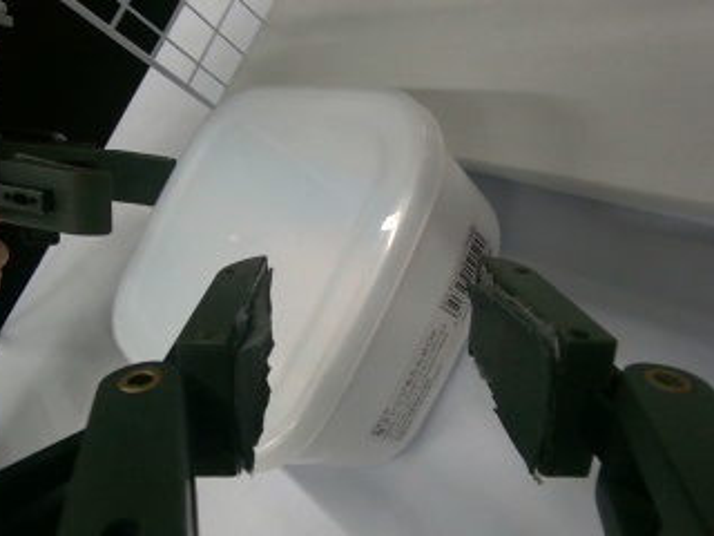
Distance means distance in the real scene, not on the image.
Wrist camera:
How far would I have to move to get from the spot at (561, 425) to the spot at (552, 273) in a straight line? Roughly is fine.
Close to 9 cm.
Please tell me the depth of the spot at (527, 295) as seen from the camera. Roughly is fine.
8 cm or so.
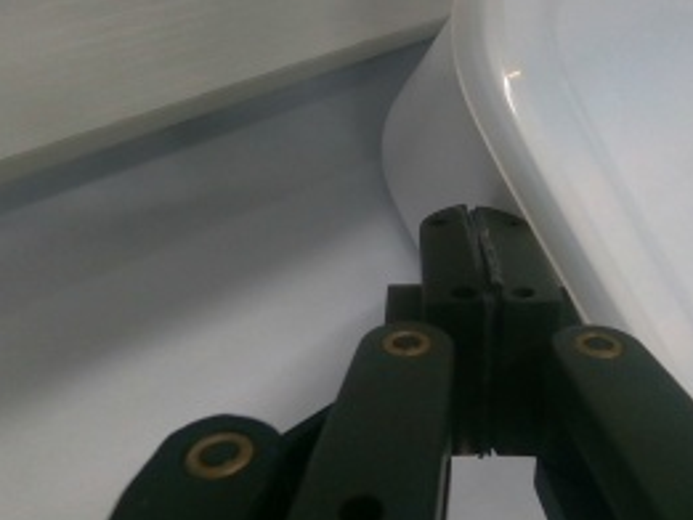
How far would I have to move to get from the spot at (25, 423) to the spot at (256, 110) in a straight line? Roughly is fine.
Close to 8 cm.
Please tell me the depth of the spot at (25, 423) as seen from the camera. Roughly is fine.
12 cm or so.
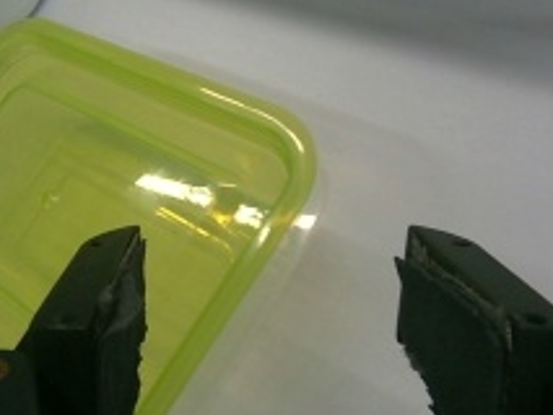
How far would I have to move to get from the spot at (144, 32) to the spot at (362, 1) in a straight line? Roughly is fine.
Close to 10 cm.
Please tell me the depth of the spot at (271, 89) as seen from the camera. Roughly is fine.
23 cm or so.
